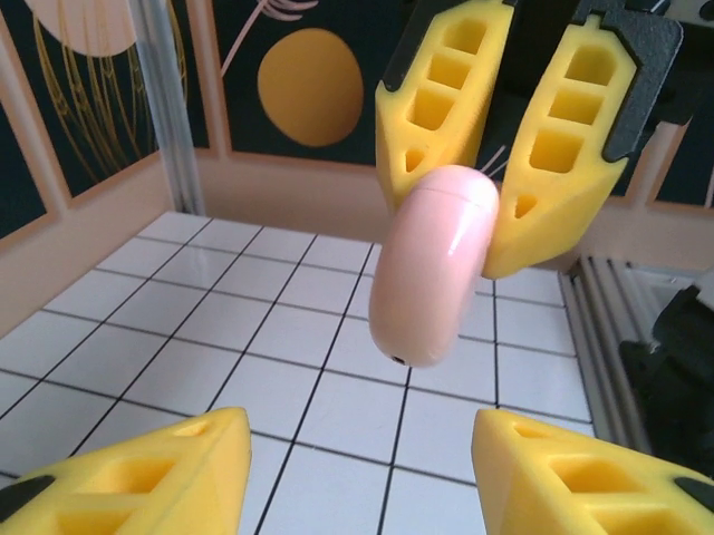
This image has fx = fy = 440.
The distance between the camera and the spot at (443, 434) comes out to 45 cm.
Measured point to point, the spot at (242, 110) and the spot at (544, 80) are 72 cm apart.
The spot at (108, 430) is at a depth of 44 cm.
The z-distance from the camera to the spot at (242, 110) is 75 cm.
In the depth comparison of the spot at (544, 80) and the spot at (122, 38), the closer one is the spot at (544, 80).
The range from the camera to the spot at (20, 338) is 54 cm.
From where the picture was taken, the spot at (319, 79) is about 69 cm away.
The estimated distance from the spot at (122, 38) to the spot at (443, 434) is 71 cm.
